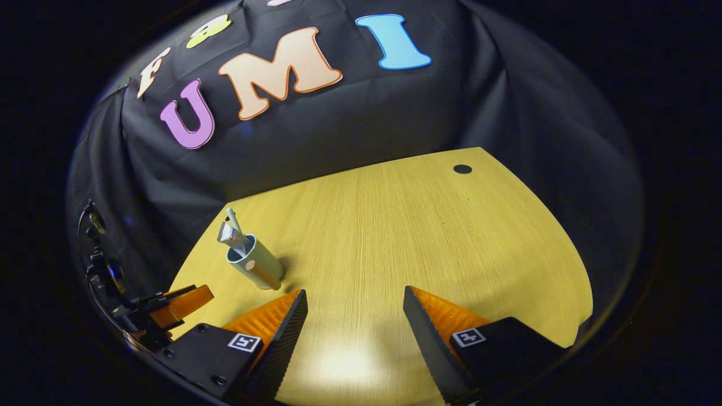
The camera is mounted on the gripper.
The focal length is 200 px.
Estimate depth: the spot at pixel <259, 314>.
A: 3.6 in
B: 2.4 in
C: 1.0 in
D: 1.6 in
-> A
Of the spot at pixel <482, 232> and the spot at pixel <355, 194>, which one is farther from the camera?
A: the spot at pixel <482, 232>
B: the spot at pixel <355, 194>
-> B
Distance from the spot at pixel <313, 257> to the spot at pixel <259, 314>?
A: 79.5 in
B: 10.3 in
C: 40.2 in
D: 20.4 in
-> B
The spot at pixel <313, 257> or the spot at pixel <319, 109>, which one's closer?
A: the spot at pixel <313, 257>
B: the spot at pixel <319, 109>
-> A
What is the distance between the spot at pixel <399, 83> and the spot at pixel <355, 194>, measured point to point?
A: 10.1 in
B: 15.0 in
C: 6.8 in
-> B
